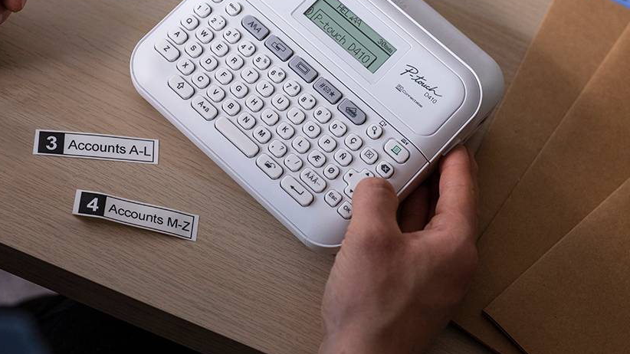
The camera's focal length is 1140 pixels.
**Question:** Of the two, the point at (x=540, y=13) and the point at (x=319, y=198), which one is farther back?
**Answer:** the point at (x=540, y=13)

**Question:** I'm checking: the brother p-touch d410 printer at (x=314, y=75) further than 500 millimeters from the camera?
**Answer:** yes

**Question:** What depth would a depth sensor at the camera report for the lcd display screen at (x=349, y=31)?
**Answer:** 642 millimeters

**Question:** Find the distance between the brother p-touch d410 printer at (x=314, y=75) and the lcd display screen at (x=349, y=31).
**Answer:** 32 millimeters

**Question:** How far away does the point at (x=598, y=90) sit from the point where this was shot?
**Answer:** 681 millimeters

